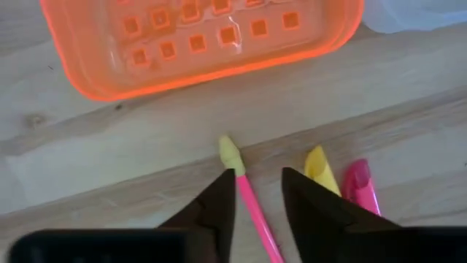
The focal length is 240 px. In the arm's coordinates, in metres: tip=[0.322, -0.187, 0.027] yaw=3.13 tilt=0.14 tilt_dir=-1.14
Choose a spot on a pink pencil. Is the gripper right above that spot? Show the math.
Pink pencil: at (229, 152)
Going straight down, the gripper lands at: (255, 153)
Error right in the picture ≈ -0.016 m
Error up in the picture ≈ 0.002 m
Picture right, in the arm's axes = (cos(yaw), sin(yaw)) = (cos(3.13), sin(3.13)) = (-1.000, 0.012)
Picture up, in the arm's axes = (-sin(yaw), cos(yaw)) = (-0.012, -1.000)
Move = error right × picture right + error up × picture up = -0.016 × (-1.000, 0.012) + 0.002 × (-0.012, -1.000) = (0.016, -0.002) m
Target = tip + move = (0.322, -0.187) + (0.016, -0.002) = (0.338, -0.189) m
Distance to move = √(0.016² + (-0.002)²) = 0.016 m
Lined up (within 0.02 m)? 0.016 < 0.02, so yes
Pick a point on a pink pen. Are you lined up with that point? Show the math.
Pink pen: at (359, 189)
Going straight down, the gripper lands at: (255, 153)
Error right in the picture ≈ 0.058 m
Error up in the picture ≈ -0.017 m
Picture right, in the arm's axes = (cos(yaw), sin(yaw)) = (cos(3.13), sin(3.13)) = (-1.000, 0.012)
Picture up, in the arm's axes = (-sin(yaw), cos(yaw)) = (-0.012, -1.000)
Move = error right × picture right + error up × picture up = 0.058 × (-1.000, 0.012) + (-0.017) × (-0.012, -1.000) = (-0.058, 0.018) m
Target = tip + move = (0.322, -0.187) + (-0.058, 0.018) = (0.264, -0.169) m
Distance to move = √((-0.058)² + 0.018²) = 0.061 m
Lined up (within 0.02 m)? 0.061 ≥ 0.02, so no
